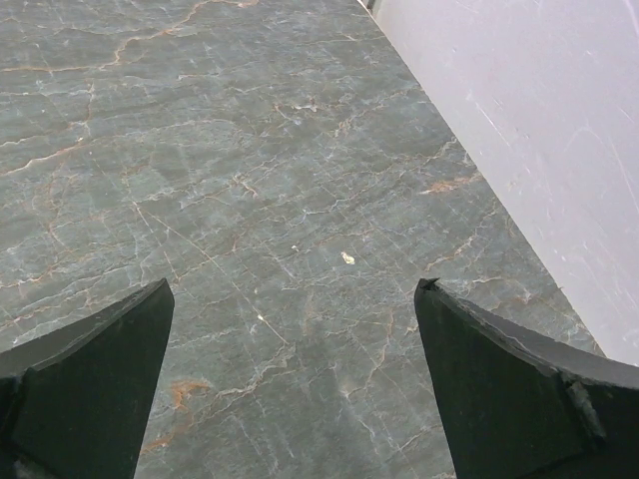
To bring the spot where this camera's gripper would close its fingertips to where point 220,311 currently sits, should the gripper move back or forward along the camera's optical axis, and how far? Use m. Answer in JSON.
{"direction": "forward", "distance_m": 0.081}

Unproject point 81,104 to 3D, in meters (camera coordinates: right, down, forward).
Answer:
(-0.168, -0.095, 0.295)

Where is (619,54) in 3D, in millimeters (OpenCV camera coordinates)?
(200, -124, 298)

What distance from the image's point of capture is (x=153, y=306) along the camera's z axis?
0.416ft

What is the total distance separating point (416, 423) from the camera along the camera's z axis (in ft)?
0.732

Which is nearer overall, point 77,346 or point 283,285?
point 77,346

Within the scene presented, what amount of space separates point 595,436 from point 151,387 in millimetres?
110

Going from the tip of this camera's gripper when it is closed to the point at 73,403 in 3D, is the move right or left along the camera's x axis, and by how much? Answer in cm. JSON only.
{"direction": "left", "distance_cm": 3.9}

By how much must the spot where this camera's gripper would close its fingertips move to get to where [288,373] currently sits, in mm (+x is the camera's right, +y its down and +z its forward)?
(-7, 52, 71)

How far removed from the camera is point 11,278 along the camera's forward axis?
0.210 m

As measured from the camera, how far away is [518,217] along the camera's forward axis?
0.353 meters

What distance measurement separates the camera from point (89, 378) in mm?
88

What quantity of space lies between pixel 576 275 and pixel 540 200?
67 millimetres

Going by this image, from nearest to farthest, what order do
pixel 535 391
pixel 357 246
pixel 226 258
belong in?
pixel 535 391, pixel 226 258, pixel 357 246

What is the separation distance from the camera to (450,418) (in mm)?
119

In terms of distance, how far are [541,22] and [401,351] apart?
28.6 centimetres

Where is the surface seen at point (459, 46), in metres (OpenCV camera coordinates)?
(0.137, -0.190, 0.429)

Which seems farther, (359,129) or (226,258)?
(359,129)

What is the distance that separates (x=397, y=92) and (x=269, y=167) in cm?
17.2

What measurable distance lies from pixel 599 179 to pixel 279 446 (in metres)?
0.286

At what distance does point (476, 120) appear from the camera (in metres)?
0.415

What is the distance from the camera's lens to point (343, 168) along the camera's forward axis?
0.325 m

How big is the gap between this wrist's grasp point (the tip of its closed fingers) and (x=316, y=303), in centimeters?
10.2

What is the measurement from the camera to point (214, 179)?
0.935 feet

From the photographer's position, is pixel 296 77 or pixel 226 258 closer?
pixel 226 258

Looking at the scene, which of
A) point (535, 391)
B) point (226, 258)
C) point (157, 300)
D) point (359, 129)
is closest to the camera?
point (535, 391)

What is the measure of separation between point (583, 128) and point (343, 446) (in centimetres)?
28.3
